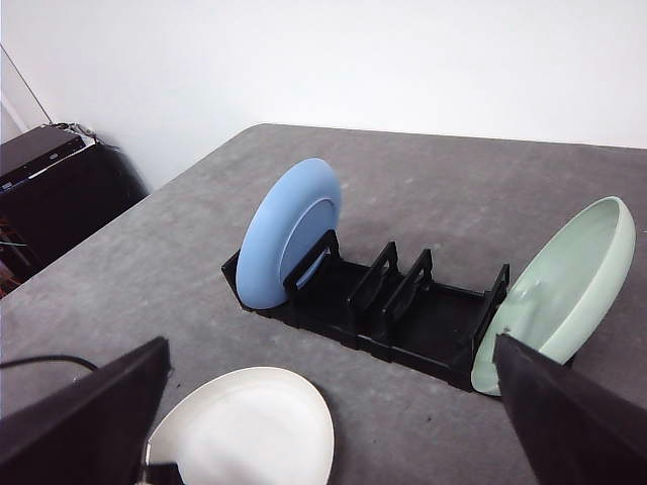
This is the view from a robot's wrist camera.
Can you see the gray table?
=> yes
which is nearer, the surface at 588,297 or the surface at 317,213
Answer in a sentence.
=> Looking at the surface at 588,297 and the surface at 317,213, the camera sits closer to the surface at 588,297.
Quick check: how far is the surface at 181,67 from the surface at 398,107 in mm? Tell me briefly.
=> Straight-line distance, the surface at 181,67 to the surface at 398,107: 640mm.
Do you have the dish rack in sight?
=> yes
